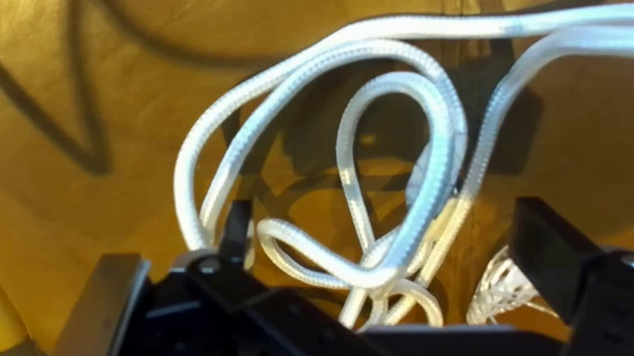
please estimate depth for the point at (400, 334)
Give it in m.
0.097 meters
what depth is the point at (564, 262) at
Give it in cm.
12.9 centimeters
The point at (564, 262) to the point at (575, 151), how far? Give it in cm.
5.6 centimeters
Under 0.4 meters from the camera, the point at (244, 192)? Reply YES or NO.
YES
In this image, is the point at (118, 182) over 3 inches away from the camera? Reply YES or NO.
YES
